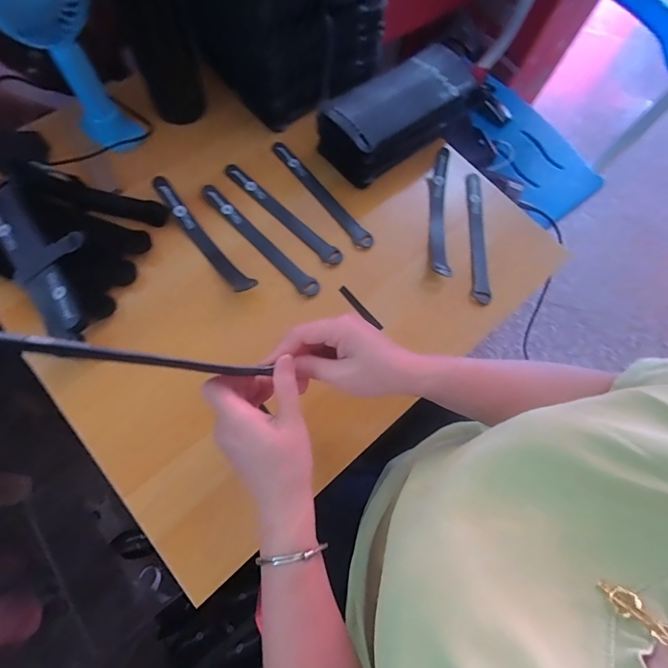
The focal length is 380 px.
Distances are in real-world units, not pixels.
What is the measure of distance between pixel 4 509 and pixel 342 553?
29.18 inches

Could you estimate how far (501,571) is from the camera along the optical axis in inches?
7.88

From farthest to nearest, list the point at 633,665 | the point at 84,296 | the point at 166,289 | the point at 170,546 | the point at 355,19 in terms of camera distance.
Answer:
the point at 355,19 → the point at 166,289 → the point at 84,296 → the point at 170,546 → the point at 633,665

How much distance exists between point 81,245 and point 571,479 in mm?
484

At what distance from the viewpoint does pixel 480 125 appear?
720 millimetres

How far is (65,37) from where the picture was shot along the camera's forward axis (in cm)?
41.5

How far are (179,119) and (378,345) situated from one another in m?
0.451

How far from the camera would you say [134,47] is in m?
0.458

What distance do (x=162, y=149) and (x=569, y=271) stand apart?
1231mm

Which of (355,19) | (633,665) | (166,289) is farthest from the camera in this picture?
(355,19)

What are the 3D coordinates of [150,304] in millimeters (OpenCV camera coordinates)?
(-218, -35, 448)

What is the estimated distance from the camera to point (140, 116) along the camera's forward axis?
1.749 feet

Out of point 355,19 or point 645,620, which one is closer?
point 645,620

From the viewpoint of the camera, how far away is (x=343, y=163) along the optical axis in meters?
0.498

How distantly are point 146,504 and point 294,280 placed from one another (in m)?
0.282

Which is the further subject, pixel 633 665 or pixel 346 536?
pixel 346 536

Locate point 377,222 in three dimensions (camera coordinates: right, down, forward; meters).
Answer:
(0.056, -0.144, 0.486)

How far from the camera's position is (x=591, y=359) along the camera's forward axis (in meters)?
1.158

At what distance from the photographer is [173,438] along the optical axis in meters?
0.401

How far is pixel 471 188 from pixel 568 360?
0.830 m

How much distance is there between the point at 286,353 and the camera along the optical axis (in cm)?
29.9

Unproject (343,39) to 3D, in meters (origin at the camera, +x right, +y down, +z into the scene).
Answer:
(0.012, -0.405, 0.518)

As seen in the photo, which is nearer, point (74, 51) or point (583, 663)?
point (583, 663)
